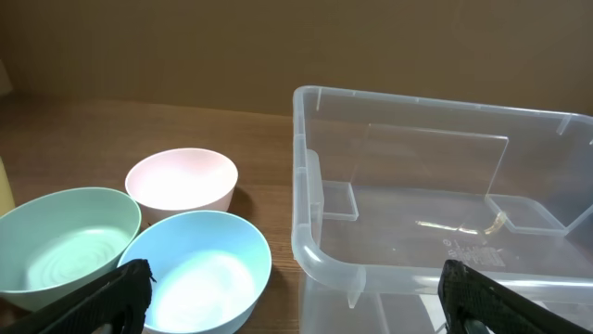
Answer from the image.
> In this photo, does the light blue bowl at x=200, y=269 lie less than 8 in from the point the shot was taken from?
No.
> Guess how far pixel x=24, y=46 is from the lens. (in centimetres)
Maybe 54.7 cm.
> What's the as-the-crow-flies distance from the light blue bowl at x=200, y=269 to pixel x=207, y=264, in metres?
About 0.007 m apart.
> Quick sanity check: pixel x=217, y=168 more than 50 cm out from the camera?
No.
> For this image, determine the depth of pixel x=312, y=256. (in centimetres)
Approximately 14.9 cm.
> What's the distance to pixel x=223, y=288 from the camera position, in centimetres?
27.2 cm, roughly.
